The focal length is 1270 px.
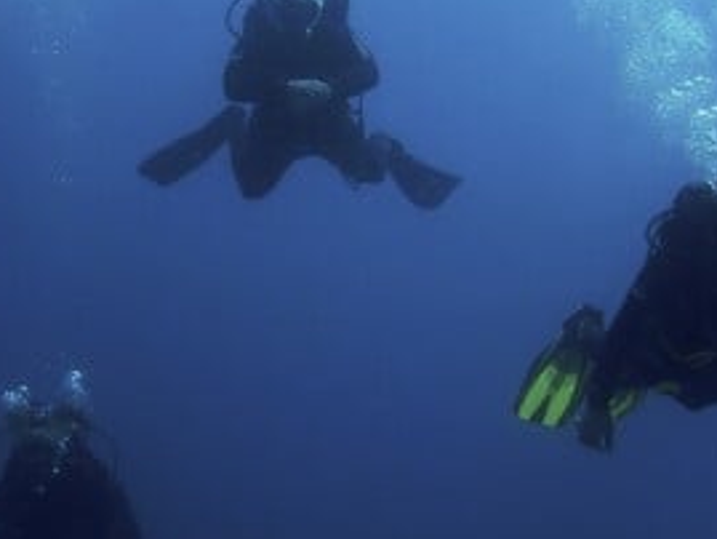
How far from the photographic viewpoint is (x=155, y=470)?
5477 centimetres

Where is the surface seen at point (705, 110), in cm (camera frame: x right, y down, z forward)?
(293, -135, 1084)

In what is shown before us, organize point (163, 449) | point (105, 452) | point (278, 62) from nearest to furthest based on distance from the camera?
point (278, 62) < point (105, 452) < point (163, 449)

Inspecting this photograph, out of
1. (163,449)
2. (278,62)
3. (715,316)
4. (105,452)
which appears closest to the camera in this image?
(715,316)

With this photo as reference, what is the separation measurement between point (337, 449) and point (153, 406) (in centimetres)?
920

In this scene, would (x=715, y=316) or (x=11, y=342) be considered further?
(x=11, y=342)

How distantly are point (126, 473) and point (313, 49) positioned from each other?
4798 centimetres

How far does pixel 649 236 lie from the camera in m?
6.20

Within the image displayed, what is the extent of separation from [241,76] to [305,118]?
604 millimetres

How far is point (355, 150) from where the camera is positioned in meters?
8.76

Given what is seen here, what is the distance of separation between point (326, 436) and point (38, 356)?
15375 mm

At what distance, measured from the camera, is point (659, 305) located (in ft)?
19.8

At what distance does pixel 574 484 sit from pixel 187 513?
17920mm

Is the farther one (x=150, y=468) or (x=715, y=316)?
(x=150, y=468)

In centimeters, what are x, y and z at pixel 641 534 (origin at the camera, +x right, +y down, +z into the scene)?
(1294, 1214, 5966)

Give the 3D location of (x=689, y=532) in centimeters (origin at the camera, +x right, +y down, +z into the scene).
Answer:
(1616, 1283, 6380)

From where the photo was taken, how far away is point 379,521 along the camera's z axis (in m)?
53.0

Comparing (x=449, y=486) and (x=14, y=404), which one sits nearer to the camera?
(x=14, y=404)

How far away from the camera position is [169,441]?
58.7 metres

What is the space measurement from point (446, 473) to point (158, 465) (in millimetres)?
13090

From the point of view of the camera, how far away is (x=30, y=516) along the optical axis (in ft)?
28.6

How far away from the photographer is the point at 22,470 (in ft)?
28.2

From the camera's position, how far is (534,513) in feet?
184
